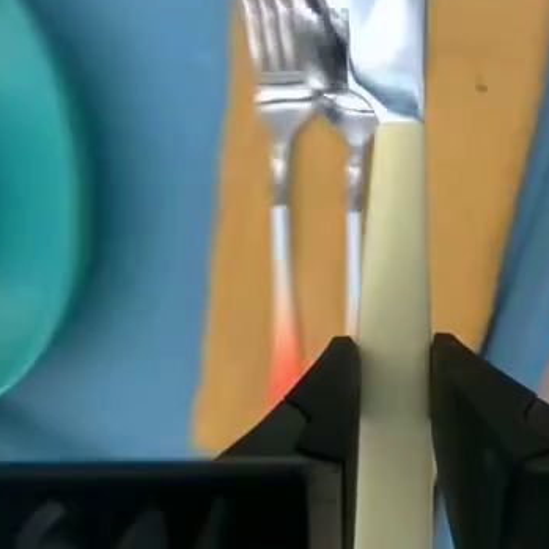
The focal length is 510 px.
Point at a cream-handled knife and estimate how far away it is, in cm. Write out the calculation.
Location: (397, 326)
Opposite edges: (363, 266), (429, 265)
Span in pixels = sqrt((429 - 363)^2 + (266 - 265)^2) = 66 px
Physical span ≈ 1.3 cm
Distance from the camera = focal length * physical span / span in pixels = 510 * 1.3 / 66 = 10.0 cm
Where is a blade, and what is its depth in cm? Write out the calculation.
Location: (387, 40)
Opposite edges: (350, 51), (423, 51)
Span in pixels = 423 - 350 = 73 px
Physical span ≈ 2.6 cm
Distance from the camera = focal length * physical span / span in pixels = 510 * 2.6 / 73 = 18.2 cm
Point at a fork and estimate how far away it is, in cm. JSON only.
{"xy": [285, 90], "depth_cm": 20.0}
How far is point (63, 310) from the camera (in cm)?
25.1
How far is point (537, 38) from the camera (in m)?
0.173
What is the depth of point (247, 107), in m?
0.209
